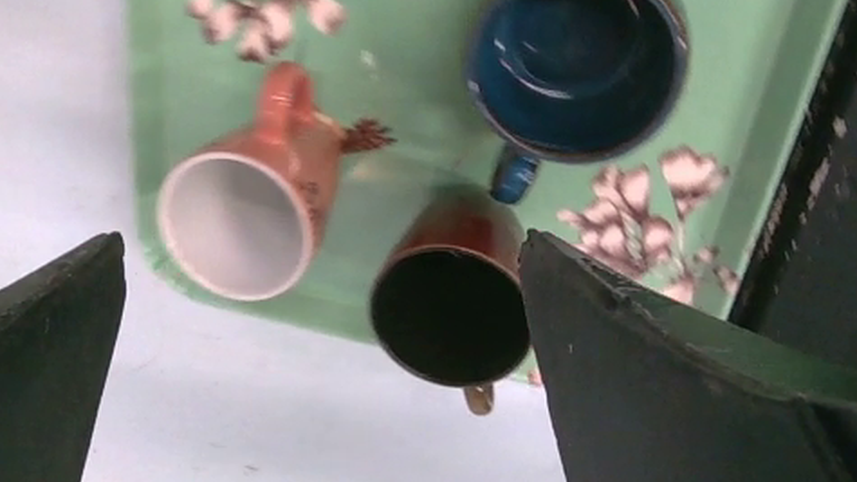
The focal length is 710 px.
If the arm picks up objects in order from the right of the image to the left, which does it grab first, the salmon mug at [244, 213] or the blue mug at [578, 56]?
The blue mug
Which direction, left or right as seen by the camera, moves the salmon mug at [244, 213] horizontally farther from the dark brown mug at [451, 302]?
Left
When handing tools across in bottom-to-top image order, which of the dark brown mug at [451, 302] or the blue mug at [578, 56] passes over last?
The blue mug
